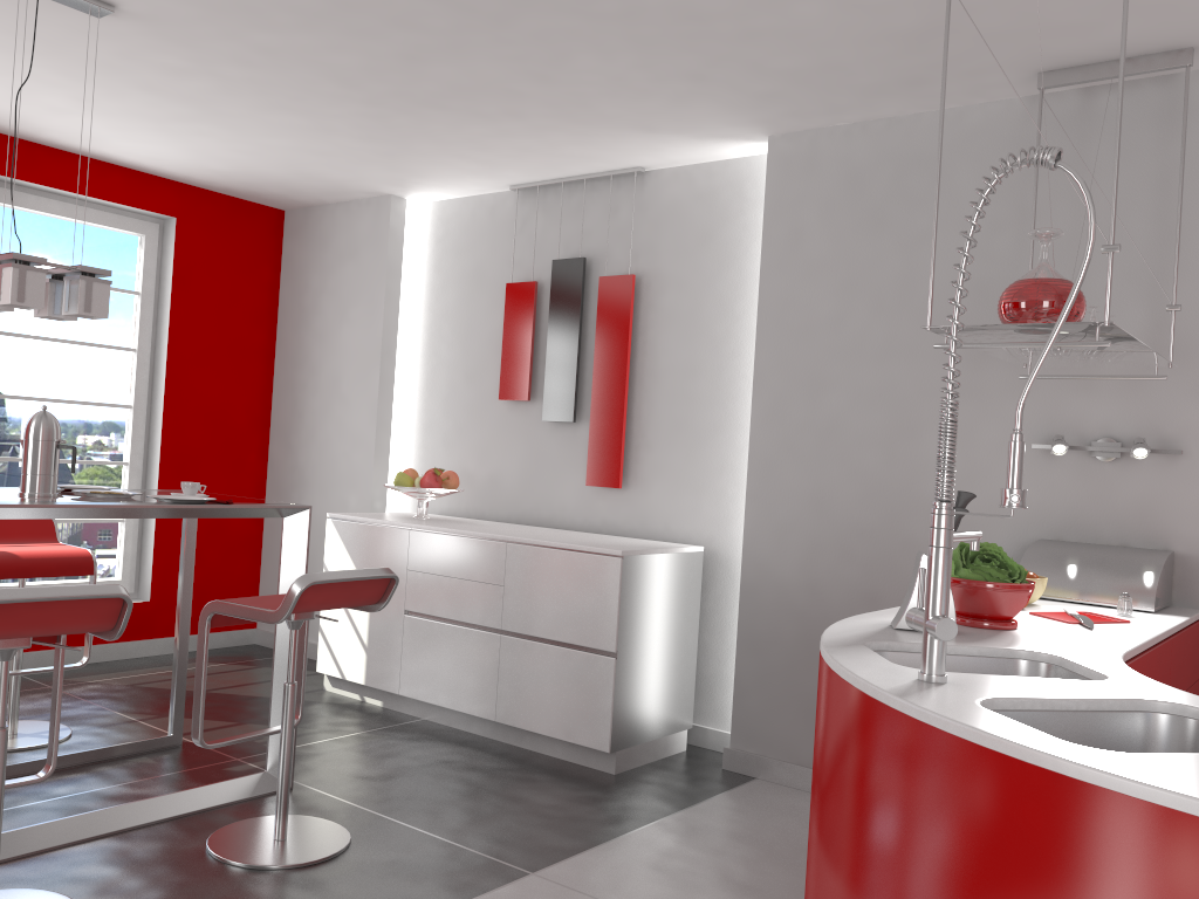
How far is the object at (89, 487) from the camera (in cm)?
368.3
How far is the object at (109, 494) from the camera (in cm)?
345.1
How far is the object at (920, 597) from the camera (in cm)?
242.0
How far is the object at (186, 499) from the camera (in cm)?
341.6
